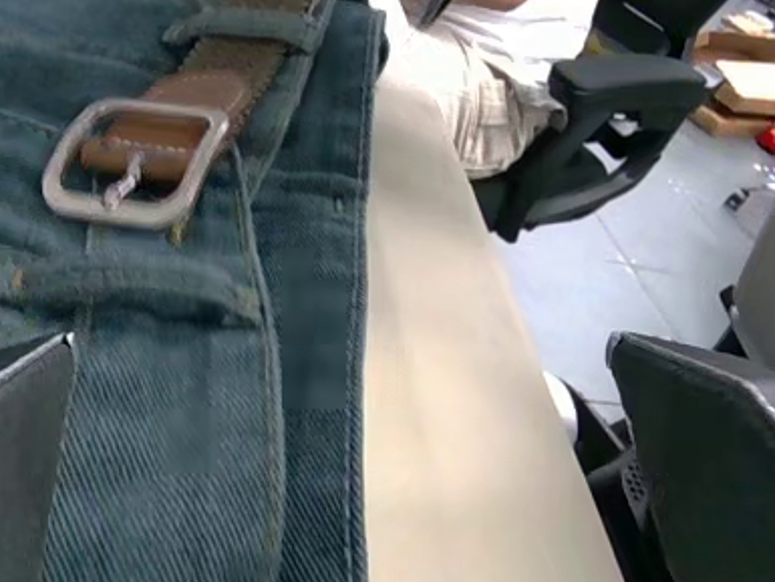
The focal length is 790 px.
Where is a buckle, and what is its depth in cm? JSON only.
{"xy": [109, 210], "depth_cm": 19.3}
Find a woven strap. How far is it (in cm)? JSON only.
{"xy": [230, 69], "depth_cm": 24.3}
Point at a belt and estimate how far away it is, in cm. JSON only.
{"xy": [164, 135], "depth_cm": 21.5}
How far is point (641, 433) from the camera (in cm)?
9.6
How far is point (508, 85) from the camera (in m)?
0.894
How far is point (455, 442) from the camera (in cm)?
21.2
